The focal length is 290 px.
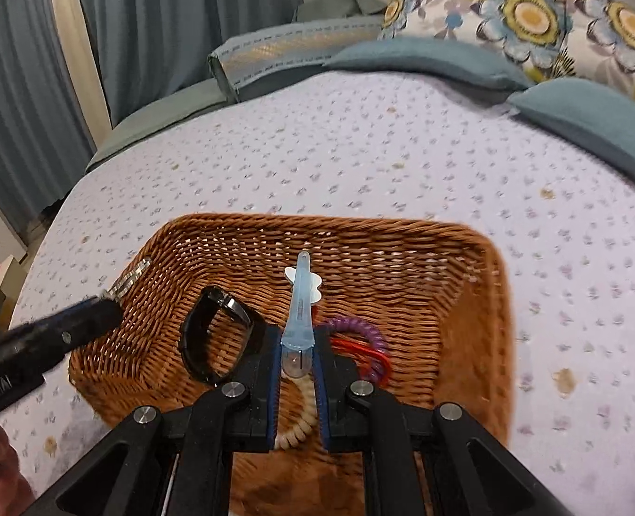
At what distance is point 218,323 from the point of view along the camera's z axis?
0.717ft

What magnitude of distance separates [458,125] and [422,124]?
66mm

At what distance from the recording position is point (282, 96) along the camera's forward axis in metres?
0.757

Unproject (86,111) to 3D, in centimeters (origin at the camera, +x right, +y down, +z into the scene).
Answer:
(-152.3, -99.7, 128.3)

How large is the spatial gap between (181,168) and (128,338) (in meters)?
0.400

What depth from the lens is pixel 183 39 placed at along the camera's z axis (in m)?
1.439

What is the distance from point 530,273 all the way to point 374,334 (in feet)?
0.565

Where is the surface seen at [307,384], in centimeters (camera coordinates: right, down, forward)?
(-0.5, 7.5, 16.1)

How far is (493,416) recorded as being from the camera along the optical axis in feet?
0.314

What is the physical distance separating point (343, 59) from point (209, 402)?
3.259ft

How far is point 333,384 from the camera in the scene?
0.084m

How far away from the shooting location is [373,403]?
0.073 metres

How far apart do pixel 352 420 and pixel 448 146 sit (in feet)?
1.456

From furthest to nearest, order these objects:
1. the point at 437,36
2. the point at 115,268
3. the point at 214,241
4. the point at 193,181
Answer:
the point at 437,36 > the point at 193,181 > the point at 115,268 > the point at 214,241

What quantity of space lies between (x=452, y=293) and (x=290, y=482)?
0.519 ft

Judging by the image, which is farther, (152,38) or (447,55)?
(152,38)

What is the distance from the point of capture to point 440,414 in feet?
0.221

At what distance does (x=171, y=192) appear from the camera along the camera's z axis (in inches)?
16.99

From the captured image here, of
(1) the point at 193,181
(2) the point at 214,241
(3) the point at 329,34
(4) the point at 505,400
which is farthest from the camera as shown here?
(3) the point at 329,34

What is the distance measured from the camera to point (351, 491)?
0.388ft

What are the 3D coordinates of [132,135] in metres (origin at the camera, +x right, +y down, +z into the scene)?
(-0.787, -0.535, 0.976)

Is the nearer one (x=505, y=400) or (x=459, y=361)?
(x=505, y=400)

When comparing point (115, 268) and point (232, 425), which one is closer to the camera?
point (232, 425)
